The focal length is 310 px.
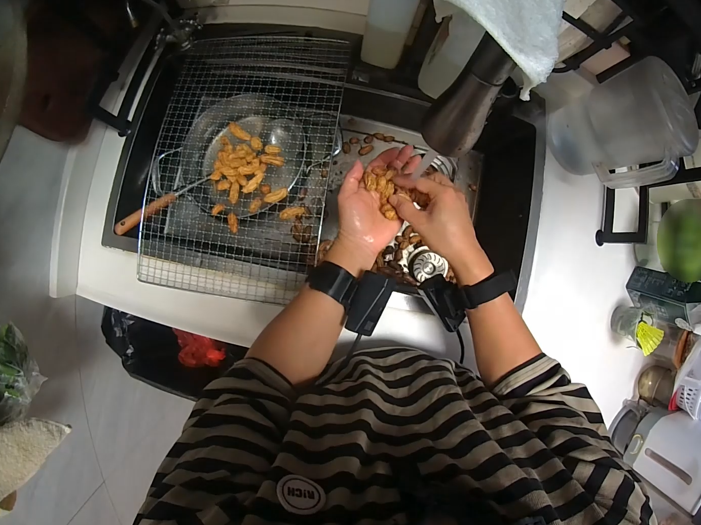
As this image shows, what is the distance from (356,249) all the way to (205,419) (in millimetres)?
246

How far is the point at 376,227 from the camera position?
0.379 meters

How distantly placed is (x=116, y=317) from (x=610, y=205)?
3.445 feet

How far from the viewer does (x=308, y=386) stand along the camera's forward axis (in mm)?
304

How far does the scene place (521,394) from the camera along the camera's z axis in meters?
0.273

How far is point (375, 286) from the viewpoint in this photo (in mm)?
332

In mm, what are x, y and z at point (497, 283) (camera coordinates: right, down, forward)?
(161, 22, 313)

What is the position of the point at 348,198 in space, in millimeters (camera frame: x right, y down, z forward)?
(-2, -77, 368)

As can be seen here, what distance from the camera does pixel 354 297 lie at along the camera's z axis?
1.119 feet

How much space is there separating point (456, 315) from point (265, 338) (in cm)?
22.2

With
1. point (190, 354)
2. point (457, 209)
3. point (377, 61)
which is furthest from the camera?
point (190, 354)

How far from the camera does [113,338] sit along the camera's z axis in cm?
53.2

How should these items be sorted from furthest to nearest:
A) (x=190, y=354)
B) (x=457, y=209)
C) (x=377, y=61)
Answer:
(x=190, y=354) → (x=377, y=61) → (x=457, y=209)

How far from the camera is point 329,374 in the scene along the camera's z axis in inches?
14.07

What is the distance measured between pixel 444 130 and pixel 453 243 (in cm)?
13.5

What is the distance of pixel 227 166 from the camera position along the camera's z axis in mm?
408

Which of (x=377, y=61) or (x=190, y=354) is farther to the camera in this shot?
(x=190, y=354)

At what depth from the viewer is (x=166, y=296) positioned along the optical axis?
0.423 meters

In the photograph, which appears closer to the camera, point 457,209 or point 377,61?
point 457,209

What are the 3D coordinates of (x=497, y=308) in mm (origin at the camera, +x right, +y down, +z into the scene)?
(160, 50, 312)

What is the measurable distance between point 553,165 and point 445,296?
361 millimetres

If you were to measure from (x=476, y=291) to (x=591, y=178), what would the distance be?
42.4 cm
